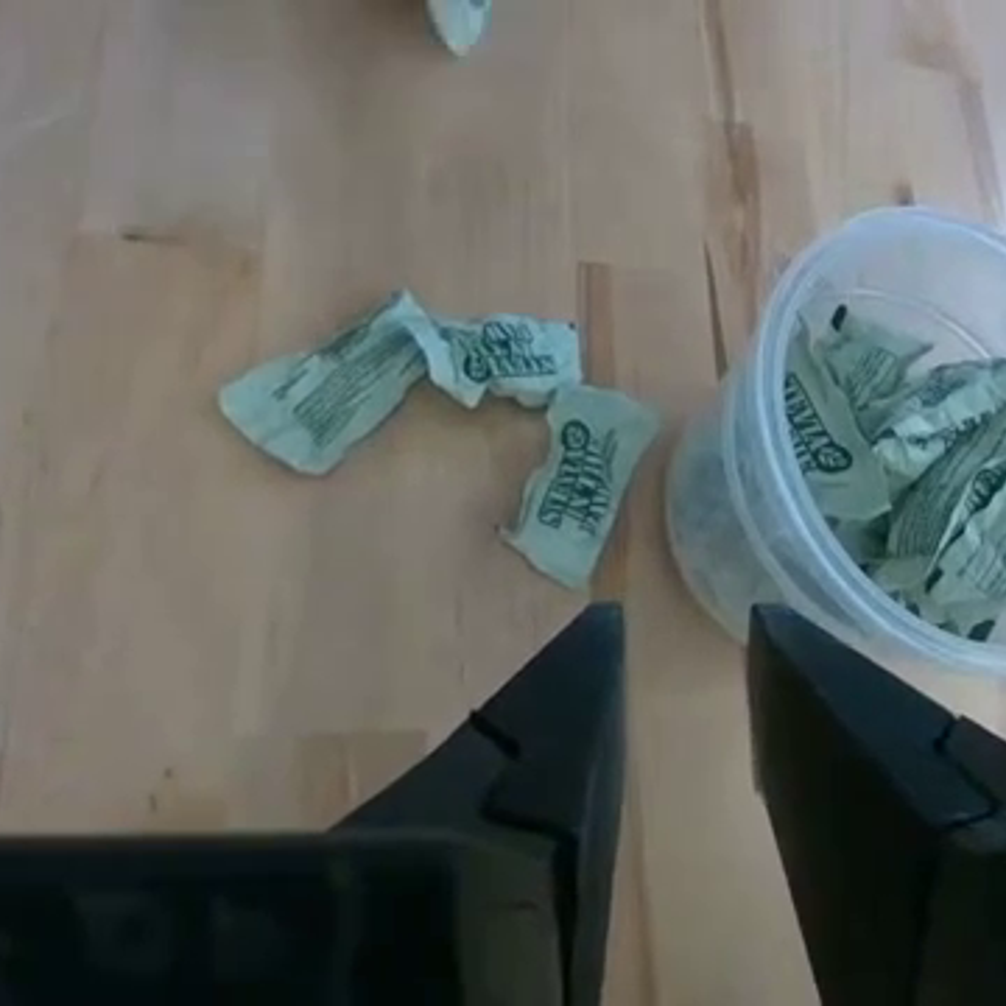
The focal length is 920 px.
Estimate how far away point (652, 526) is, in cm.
25.5
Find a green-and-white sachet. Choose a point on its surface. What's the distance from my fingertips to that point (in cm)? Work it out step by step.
Where the fingertips would meet: pixel (711, 653), depth ~ 10.9 cm
Green-and-white sachet: pixel (604, 428), depth ~ 24.9 cm
Forward = object depth - fingertip depth = 24.9 - 10.9 = 14.0 cm
Right of the fingertips ~ -1.5 cm
Down from the fingertips ~ -3.7 cm
Straight-line distance = sqrt(forward**2 + right**2 + down**2) = sqrt(14.0**2 + (-1.5)**2 + (-3.7)**2) = 14.6 cm
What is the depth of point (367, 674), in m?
0.217
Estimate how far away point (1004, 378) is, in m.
0.209
